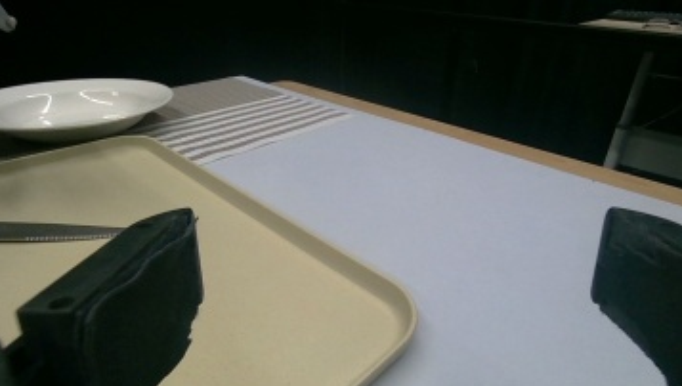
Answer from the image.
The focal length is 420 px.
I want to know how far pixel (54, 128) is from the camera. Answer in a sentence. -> The depth of pixel (54, 128) is 41.4 cm.
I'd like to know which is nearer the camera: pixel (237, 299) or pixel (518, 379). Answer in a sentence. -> From the camera's viewpoint, the closer of pixel (237, 299) and pixel (518, 379) is pixel (518, 379).
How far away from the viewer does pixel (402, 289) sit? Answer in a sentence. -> The camera is separated from pixel (402, 289) by 23.4 cm.
